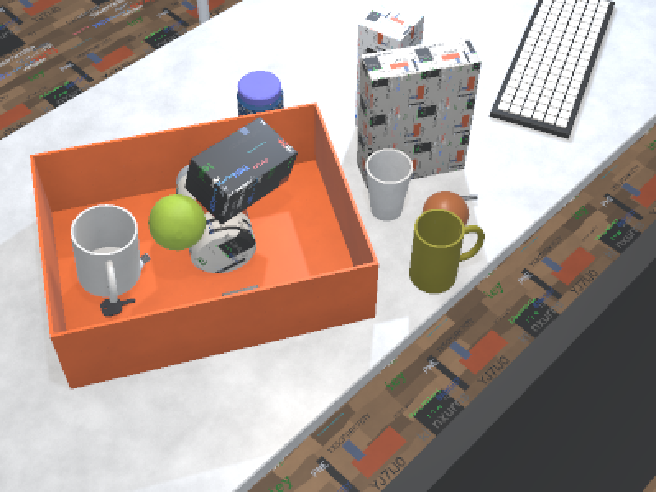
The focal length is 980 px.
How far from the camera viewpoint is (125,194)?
143.8 centimetres

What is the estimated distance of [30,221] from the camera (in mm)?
1419

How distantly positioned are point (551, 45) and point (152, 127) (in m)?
0.679

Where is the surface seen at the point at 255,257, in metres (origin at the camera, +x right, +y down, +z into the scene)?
(-0.101, 0.016, 1.375)

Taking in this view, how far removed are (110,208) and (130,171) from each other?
0.134 metres

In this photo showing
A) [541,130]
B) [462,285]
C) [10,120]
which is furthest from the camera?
[10,120]

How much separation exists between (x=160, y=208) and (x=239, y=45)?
0.503 m

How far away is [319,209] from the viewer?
1.429m

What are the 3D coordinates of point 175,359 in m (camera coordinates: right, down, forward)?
(-0.194, 0.144, 1.264)

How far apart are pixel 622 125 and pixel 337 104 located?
457 millimetres

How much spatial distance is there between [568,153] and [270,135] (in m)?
0.489

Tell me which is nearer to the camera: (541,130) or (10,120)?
(541,130)

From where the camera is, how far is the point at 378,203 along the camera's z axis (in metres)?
1.386

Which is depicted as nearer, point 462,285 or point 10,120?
point 462,285

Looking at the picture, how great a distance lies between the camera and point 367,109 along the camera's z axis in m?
1.346

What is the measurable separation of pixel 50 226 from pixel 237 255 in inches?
10.49

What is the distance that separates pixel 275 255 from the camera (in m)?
1.377

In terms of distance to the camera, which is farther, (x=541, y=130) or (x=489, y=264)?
(x=541, y=130)

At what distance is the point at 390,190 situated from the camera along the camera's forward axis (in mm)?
1352

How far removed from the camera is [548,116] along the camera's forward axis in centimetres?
153.0

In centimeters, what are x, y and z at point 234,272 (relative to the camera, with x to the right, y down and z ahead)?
(-12.9, 3.6, 136.0)

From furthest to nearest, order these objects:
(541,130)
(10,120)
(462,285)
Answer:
(10,120), (541,130), (462,285)

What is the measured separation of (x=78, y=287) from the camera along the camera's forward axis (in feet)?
4.411
